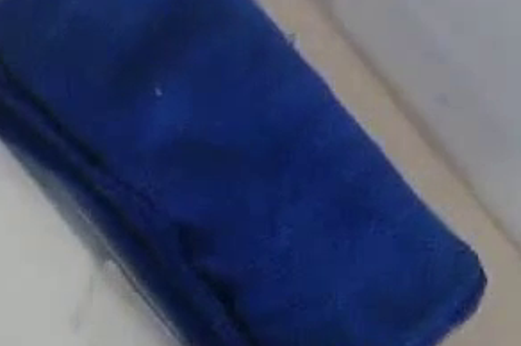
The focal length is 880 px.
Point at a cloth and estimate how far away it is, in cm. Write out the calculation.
Location: (209, 173)
Opposite edges: (121, 256), (318, 75)
Apparent span = sqrt((318 - 121)**2 + (256 - 75)**2) = 268 px
Real span ~ 7.0 cm
Depth = focal length * real span / apparent span = 880 * 7.0 / 268 = 23.0 cm
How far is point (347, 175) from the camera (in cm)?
22.3
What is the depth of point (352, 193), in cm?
22.2
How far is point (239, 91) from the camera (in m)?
0.222
